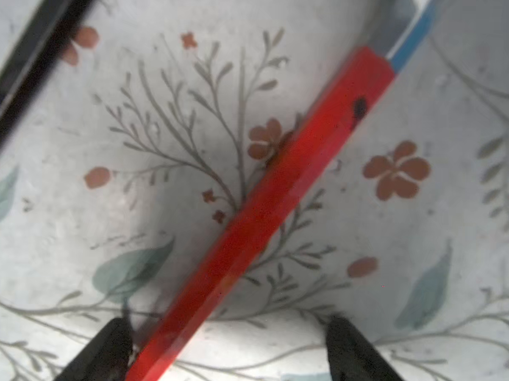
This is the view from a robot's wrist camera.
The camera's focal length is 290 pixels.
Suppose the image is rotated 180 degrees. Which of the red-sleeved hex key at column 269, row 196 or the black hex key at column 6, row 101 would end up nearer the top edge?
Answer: the red-sleeved hex key
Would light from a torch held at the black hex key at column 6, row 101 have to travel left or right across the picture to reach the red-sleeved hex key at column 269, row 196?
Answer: right
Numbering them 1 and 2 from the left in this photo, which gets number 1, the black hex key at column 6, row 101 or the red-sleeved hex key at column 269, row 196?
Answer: the black hex key
